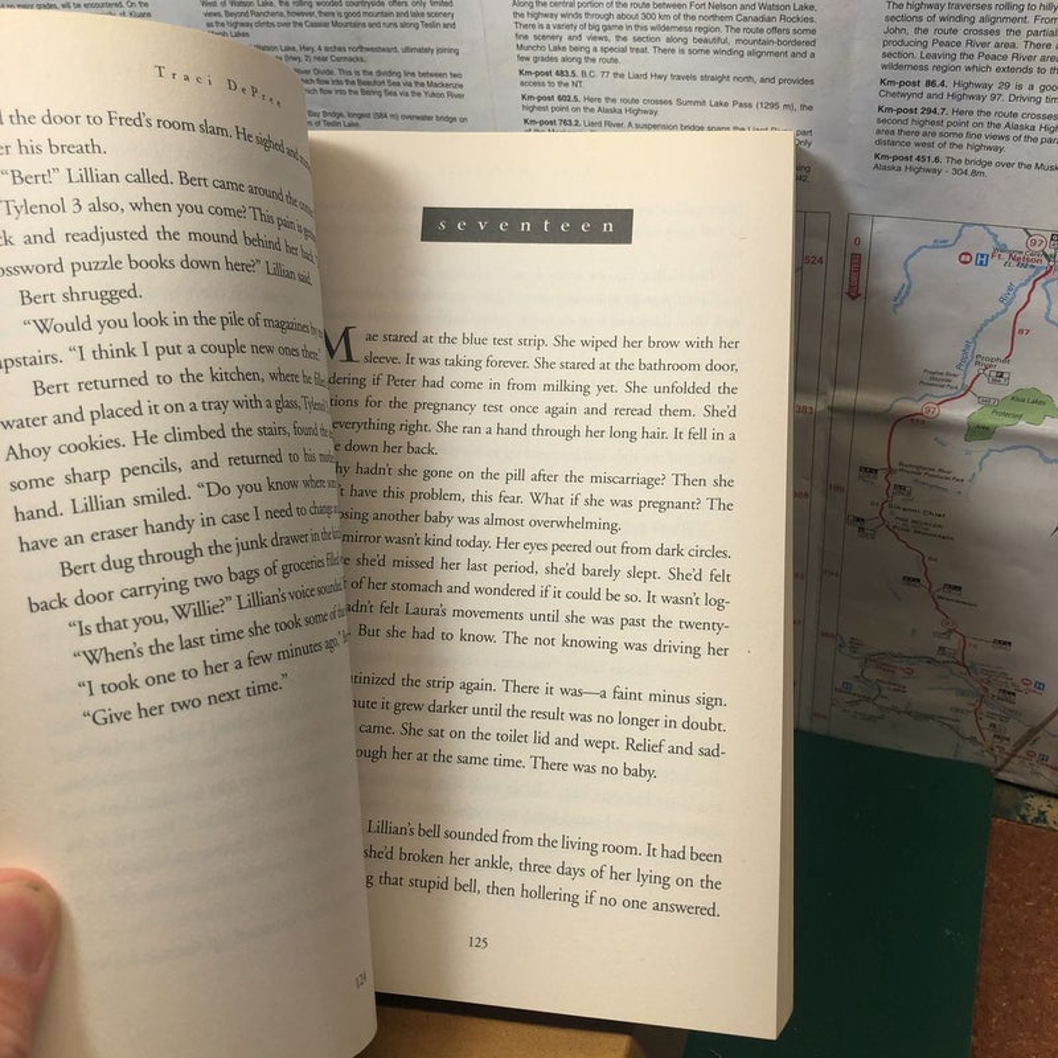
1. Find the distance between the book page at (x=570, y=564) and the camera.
The book page at (x=570, y=564) sits about 32.9 cm away.
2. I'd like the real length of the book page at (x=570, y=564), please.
Somewhere around 20.3 cm.
